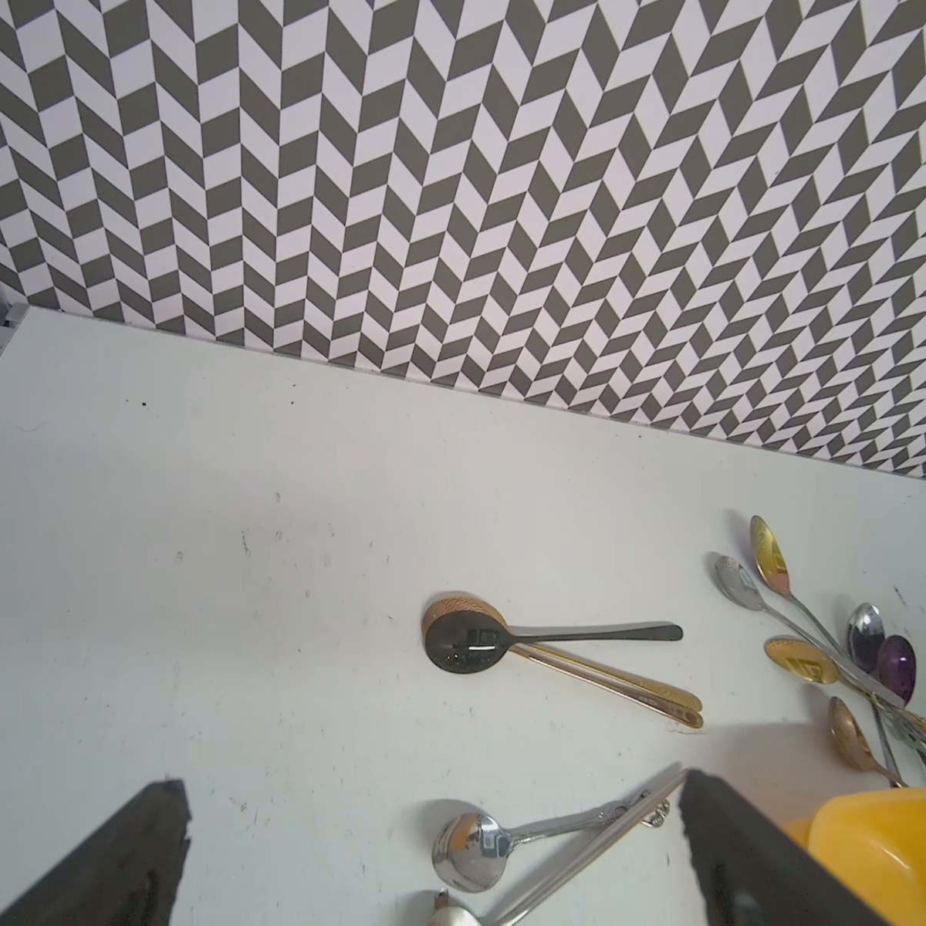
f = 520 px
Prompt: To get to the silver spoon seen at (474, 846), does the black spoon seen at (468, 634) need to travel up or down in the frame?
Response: down

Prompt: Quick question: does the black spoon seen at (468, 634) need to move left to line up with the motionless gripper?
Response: Yes

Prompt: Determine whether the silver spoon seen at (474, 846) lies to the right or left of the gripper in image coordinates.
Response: right

